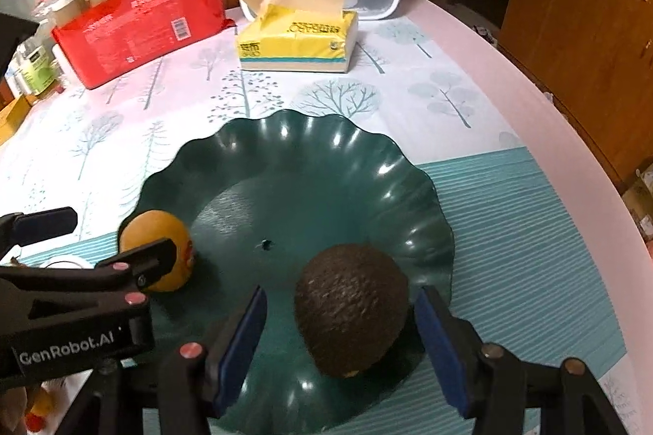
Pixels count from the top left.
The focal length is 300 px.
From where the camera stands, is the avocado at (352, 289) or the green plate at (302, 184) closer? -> the avocado
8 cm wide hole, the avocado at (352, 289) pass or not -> yes
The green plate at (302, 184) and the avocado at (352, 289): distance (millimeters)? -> around 124 mm
